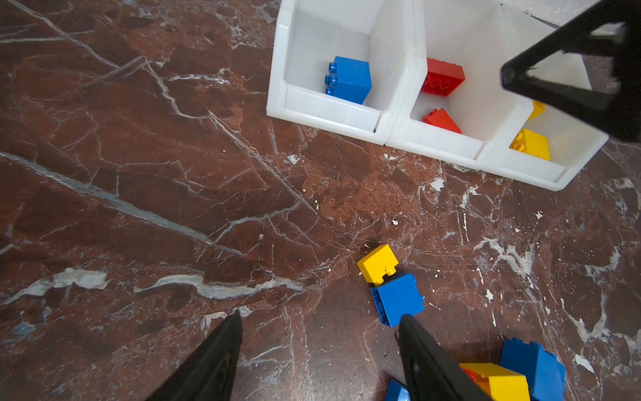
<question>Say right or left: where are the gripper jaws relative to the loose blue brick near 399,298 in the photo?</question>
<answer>Left.</answer>
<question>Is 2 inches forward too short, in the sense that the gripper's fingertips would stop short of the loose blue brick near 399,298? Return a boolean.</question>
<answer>True</answer>
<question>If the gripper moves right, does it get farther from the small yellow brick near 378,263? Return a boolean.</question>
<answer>False</answer>
